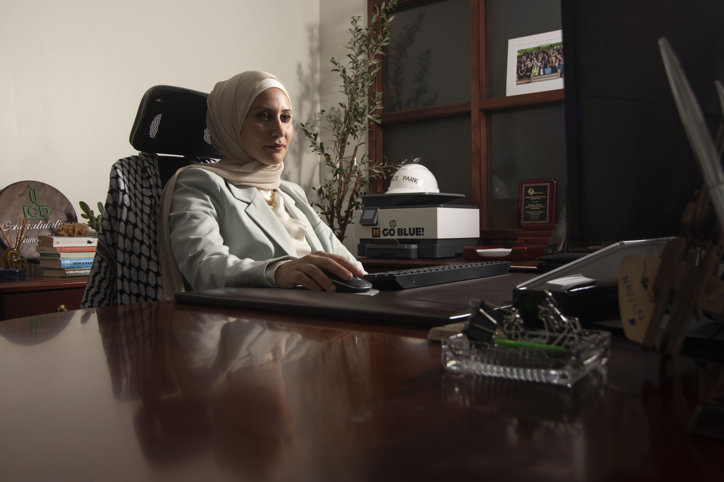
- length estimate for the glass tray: 172 mm
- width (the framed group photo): 347 mm
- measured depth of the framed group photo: 3568 mm
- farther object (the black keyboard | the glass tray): the black keyboard
